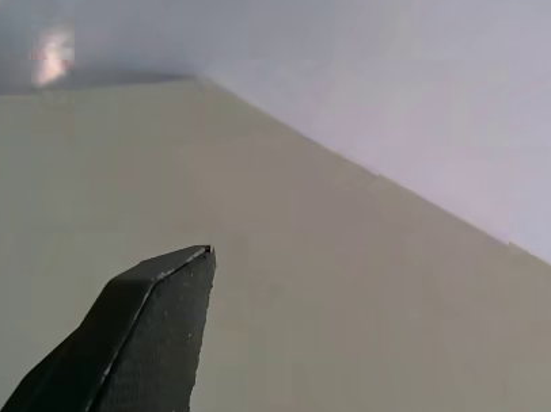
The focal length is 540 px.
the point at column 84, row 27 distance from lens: 92.8 cm
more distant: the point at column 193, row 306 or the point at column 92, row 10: The point at column 92, row 10
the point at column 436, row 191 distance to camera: 80.2 cm
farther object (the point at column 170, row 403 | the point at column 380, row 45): The point at column 380, row 45
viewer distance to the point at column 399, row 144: 80.2 cm
